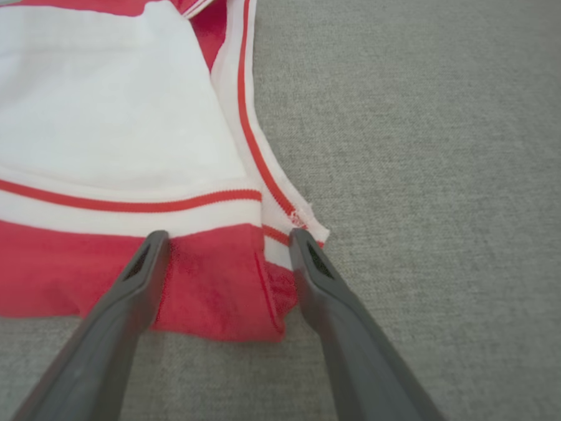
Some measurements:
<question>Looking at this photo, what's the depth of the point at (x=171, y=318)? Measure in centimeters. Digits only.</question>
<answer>9.1</answer>
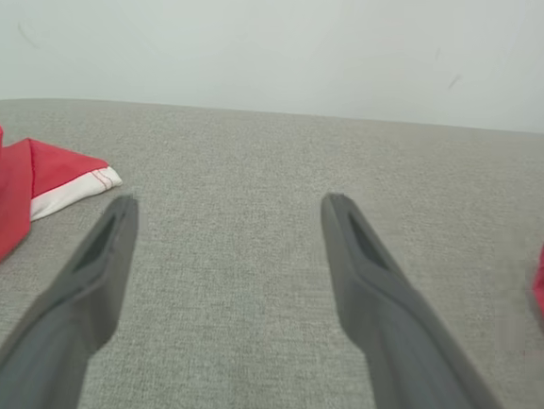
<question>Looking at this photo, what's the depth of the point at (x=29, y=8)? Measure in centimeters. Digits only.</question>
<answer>54.2</answer>
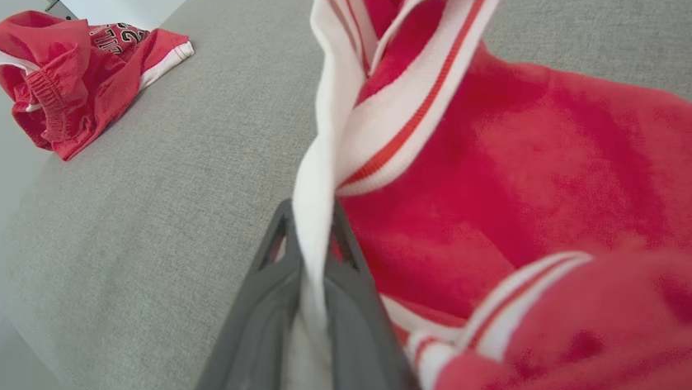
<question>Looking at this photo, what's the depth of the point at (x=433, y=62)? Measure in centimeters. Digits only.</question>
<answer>11.7</answer>
